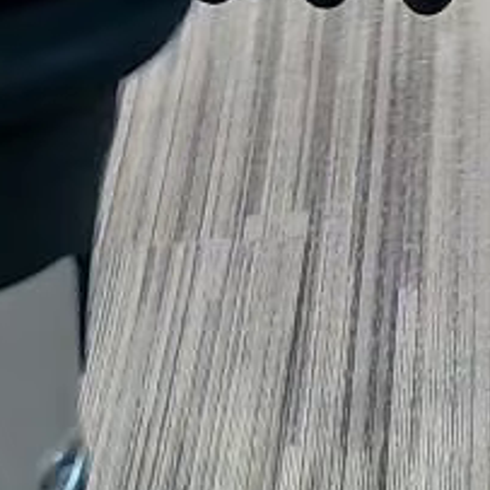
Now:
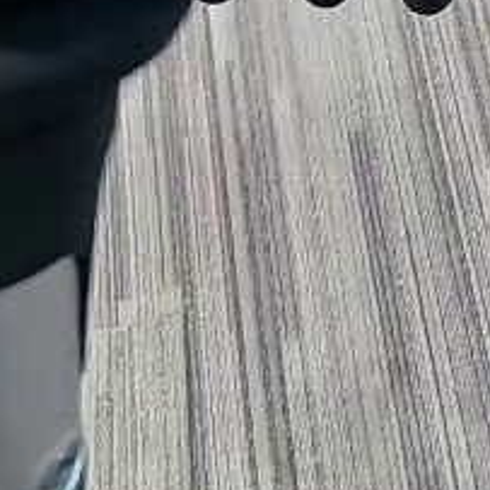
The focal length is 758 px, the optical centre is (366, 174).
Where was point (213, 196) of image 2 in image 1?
[361, 129]
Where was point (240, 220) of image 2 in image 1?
[383, 157]
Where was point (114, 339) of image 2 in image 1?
[236, 250]
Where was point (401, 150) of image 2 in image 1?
out of view
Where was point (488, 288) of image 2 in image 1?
out of view
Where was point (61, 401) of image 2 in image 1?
on the gripper
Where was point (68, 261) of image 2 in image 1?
on the gripper
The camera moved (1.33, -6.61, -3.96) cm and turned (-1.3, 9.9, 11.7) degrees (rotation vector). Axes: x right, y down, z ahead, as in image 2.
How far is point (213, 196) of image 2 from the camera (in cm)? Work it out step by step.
In image 1: (361, 129)
Lens distortion: small
Corrected for the turn = (361, 129) rotated by (1.3, -9.9, -11.7) degrees = (218, 126)
Shift in y = 126 - 196 = -70 px
Pixels from centre = 126 - 174 = -48 px
Depth = (focal length * move down - pixels from centre * move ahead) / shift = (758 * (-6.61) - (-48) * (-3.96)) / (-70) = (-5010.38 - 190.08) / (-70) = -5200.46 / (-70) = 74.3 cm
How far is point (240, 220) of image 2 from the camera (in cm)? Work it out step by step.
In image 1: (383, 157)
Lens distortion: small
Corrected for the turn = (383, 157) rotated by (1.3, -9.9, -11.7) degrees = (246, 150)
Shift in y = 150 - 220 = -70 px
Pixels from centre = 150 - 174 = -24 px
Depth = (focal length * move down - pixels from centre * move ahead) / shift = (758 * (-6.61) - (-24) * (-3.96)) / (-70) = (-5010.38 - 95.04) / (-70) = -5105.42 / (-70) = 72.9 cm
